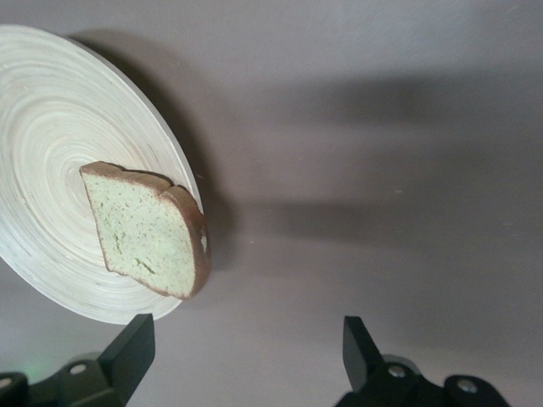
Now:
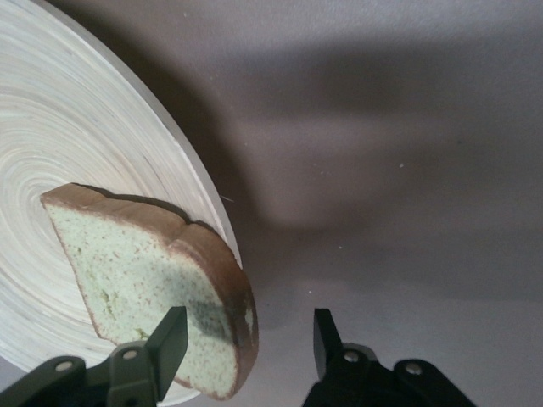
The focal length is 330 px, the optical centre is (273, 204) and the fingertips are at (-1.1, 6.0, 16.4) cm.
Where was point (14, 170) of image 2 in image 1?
[60, 151]
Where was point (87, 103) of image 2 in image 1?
[117, 111]
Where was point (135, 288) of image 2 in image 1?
[137, 227]
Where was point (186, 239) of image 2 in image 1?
[170, 191]
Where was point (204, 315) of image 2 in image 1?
[178, 239]
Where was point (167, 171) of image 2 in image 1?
[162, 154]
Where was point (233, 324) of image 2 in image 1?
[194, 242]
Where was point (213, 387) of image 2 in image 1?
[181, 290]
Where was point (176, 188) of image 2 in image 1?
[167, 165]
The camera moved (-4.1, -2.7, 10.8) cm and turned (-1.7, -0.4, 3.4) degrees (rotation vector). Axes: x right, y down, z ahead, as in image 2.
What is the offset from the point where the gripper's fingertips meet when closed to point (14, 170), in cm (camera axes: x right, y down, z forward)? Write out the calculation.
Match in image 1: (60, 151)
Lens distortion: small
Corrected for the turn = (60, 151) rotated by (1.7, 0.4, -3.4) degrees = (59, 154)
Shift in x = 59 - 14 = 45 px
Pixels from centre = 59 - 273 = -214 px
Depth = (focal length * move right - pixels from centre * move ahead) / shift = (330 * (-4.1) - (-214) * 10.8) / 45 = (-1353 - (-2311.2)) / 45 = 958.2 / 45 = 21.3 cm
Right of the camera ~ -17.0 cm
Down from the camera ~ -2.3 cm
From the fingertips = (right, down, depth) - fingertips = (-17.0, -2.3, 21.3) - (-1.1, 6.0, 16.4) = (-15.9, -8.3, 4.9) cm
Between the fingers? no
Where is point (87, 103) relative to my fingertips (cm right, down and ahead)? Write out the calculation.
Match in image 1: (117, 111)
Lens distortion: small, but the shift is too small to rely on once the turn is undone
Depth ~ 16.3 cm
Right of the camera ~ -9.3 cm
Down from the camera ~ -5.1 cm
From the fingertips = (right, down, depth) - fingertips = (-9.3, -5.1, 16.3) - (-1.1, 6.0, 16.4) = (-8.2, -11.1, -0.1) cm
Between the fingers? no
